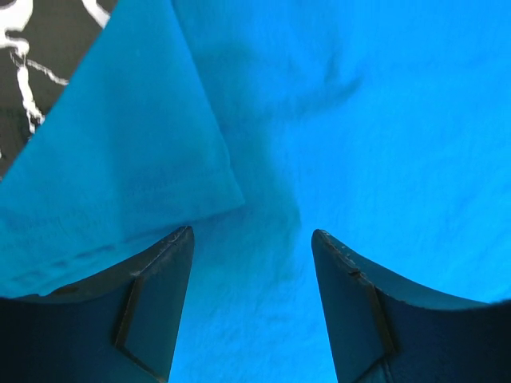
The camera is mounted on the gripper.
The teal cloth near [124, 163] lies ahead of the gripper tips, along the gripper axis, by 19 mm.
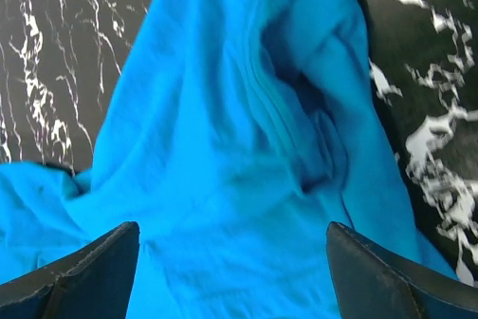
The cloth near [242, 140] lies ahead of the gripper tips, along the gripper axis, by 67 mm.
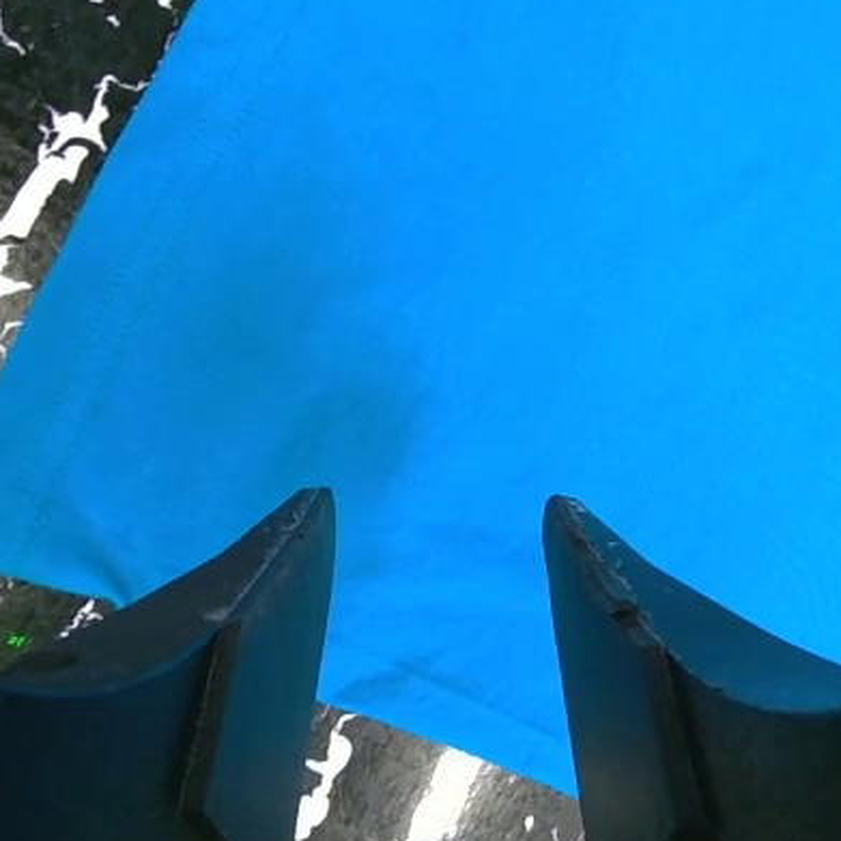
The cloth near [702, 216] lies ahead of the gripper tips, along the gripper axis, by 117 mm.
